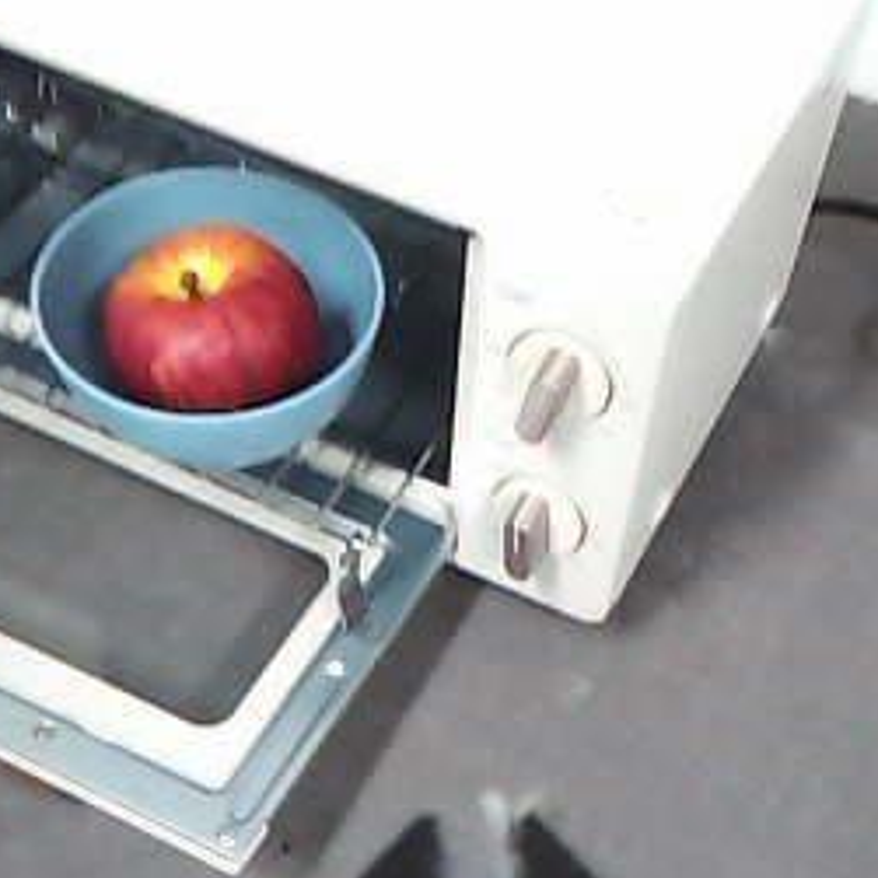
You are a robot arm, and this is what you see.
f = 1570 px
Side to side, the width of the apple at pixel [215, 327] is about 7.0 cm.
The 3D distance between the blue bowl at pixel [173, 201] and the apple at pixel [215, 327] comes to 6.9 cm.
